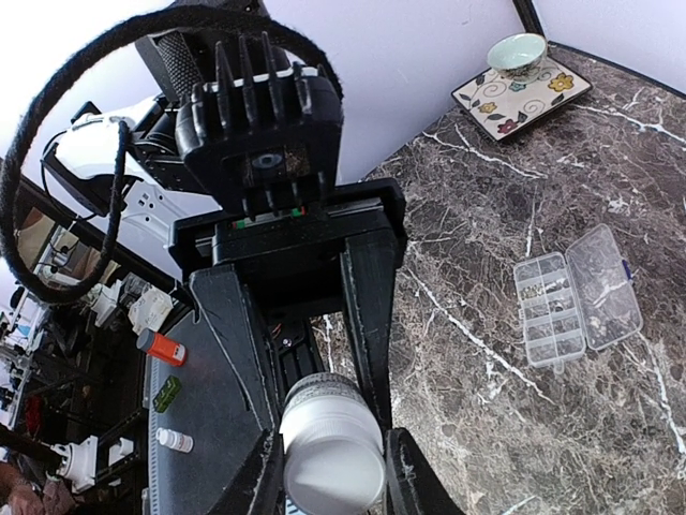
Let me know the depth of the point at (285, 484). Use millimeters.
84 millimeters, roughly.
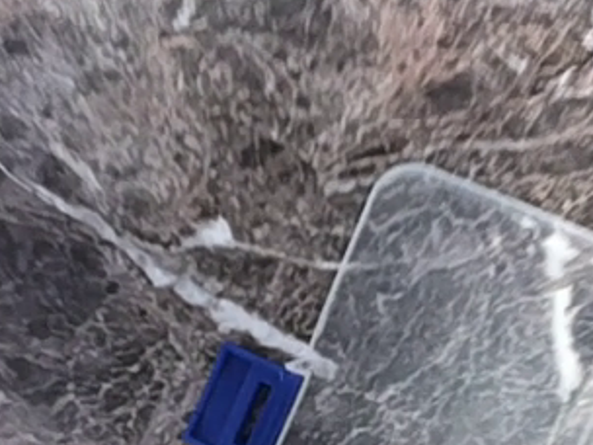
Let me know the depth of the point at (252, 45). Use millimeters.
157 millimeters, roughly.
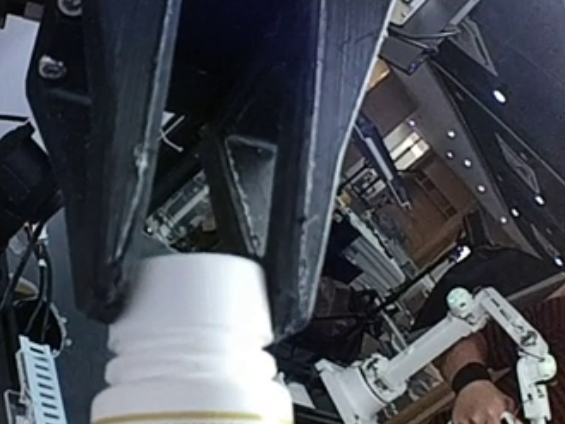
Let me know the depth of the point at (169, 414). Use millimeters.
79 millimeters, roughly.
